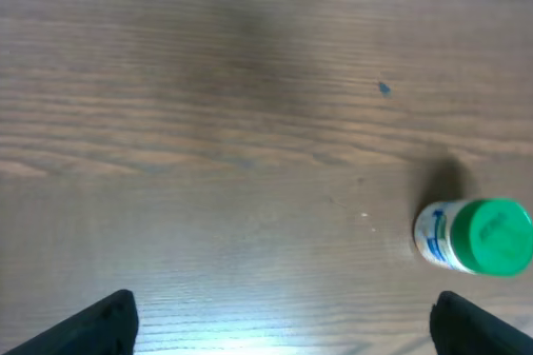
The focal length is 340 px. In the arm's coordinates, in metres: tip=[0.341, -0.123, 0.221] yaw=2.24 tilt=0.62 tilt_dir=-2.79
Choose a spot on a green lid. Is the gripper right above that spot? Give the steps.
Green lid: at (493, 235)
Going straight down, the gripper lands at: (226, 255)
Gap right in the picture ~ 0.211 m
Gap up in the picture ~ 0.022 m
Picture right, in the arm's axes = (cos(yaw), sin(yaw)) = (cos(2.24), sin(2.24)) = (-0.620, 0.784)
Picture up, in the arm's axes = (-sin(yaw), cos(yaw)) = (-0.784, -0.620)
Move = gap right * picture right + gap up * picture up = 0.211 * (-0.620, 0.784) + 0.022 * (-0.784, -0.620) = (-0.148, 0.152) m
Target = tip + move = (0.341, -0.123) + (-0.148, 0.152) = (0.193, 0.029) m
Length of the move = sqrt((-0.148)**2 + 0.152**2) = 0.212 m
Lined up (within 0.02 m)? 0.212 >= 0.02, so no
